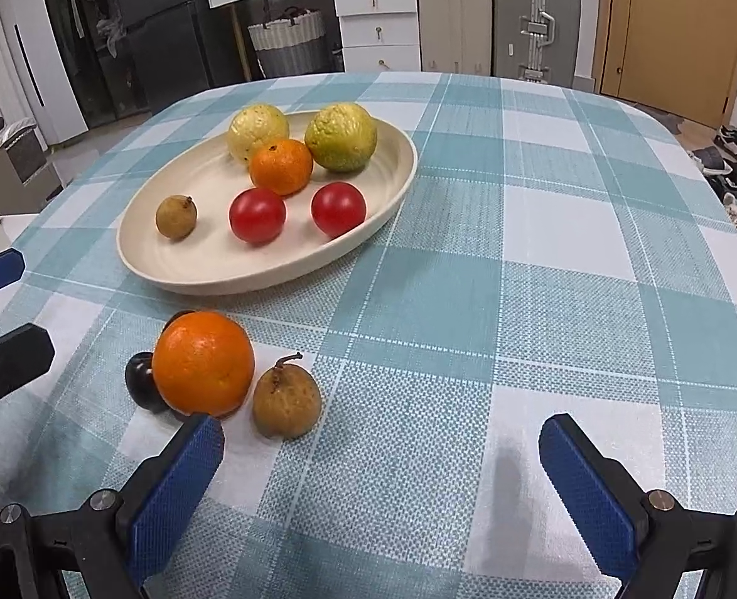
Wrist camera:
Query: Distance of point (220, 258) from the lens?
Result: Roughly 228 millimetres from the viewpoint.
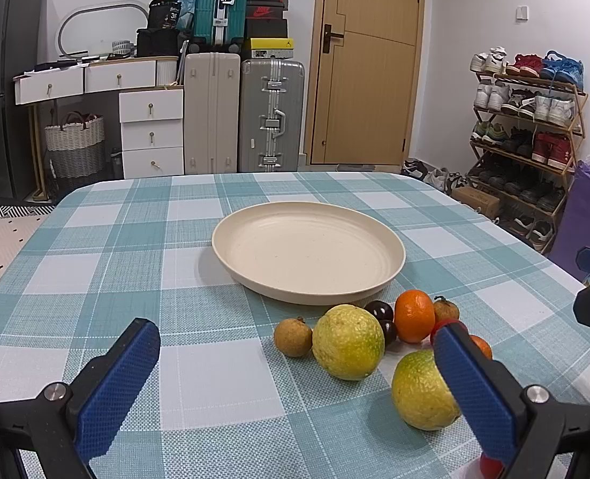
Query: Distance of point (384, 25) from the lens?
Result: Roughly 2289 millimetres from the viewpoint.
